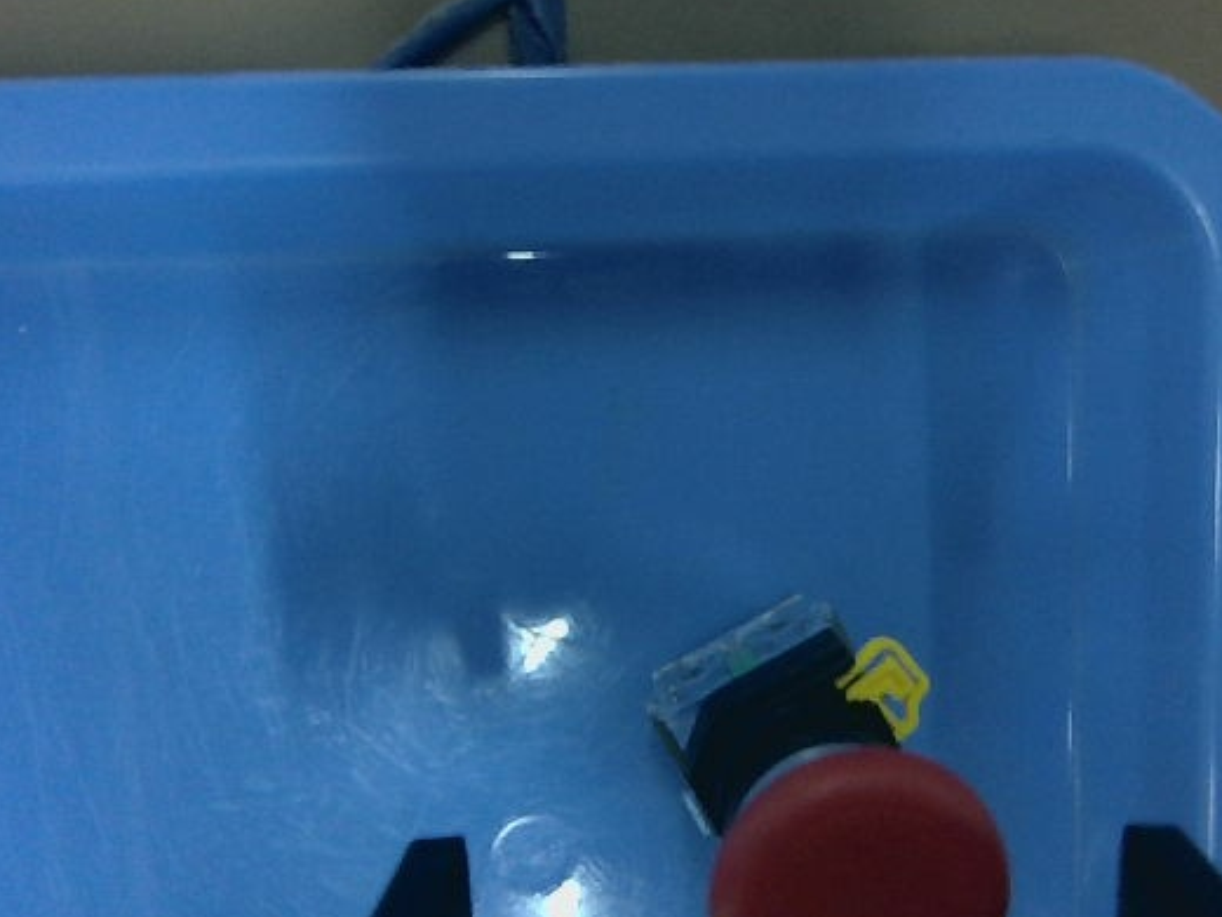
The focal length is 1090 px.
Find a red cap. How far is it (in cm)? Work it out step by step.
Position in the image: (861, 885)
Endpoints: (713, 887), (1006, 887)
Apparent size = 1006 - 713 = 293 px
Real size ≈ 3.4 cm
Distance = focal length * real size / apparent size = 1090 * 3.4 / 293 = 12.6 cm
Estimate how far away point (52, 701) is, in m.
0.191
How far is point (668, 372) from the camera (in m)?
0.195
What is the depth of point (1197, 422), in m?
0.187
